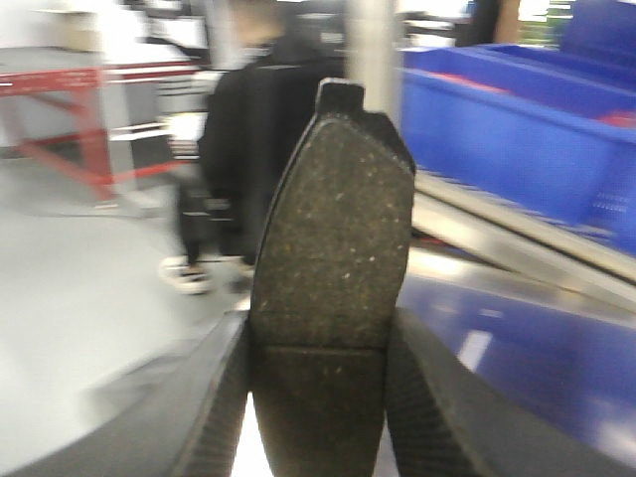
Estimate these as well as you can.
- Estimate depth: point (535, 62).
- 98 centimeters or so.
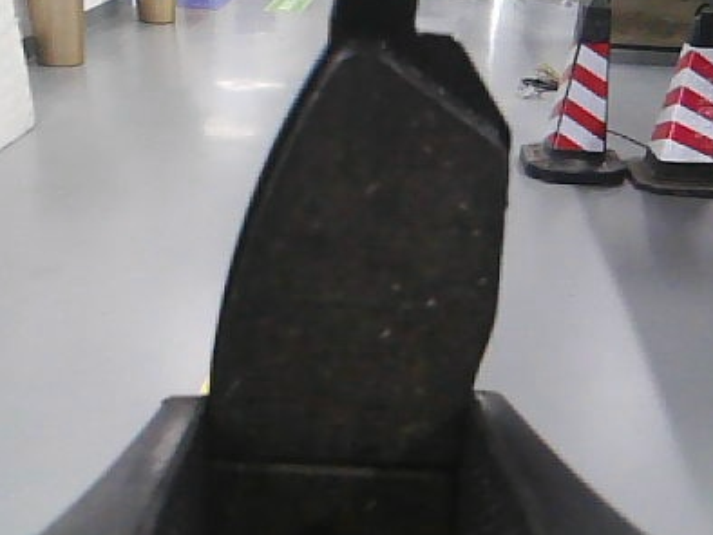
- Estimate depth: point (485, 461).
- 11 centimeters or so.
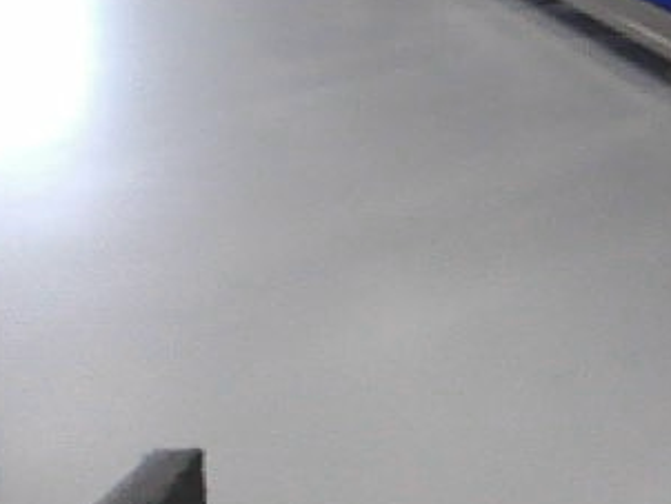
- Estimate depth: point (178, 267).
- 192 centimeters or so.
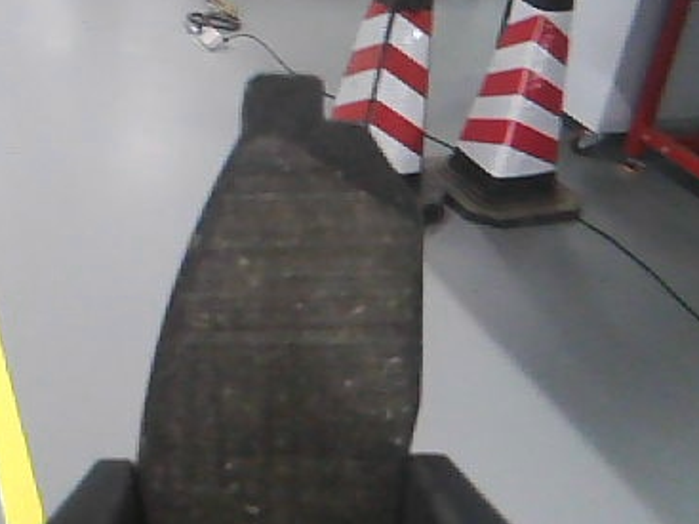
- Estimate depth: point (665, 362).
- 207 centimeters or so.
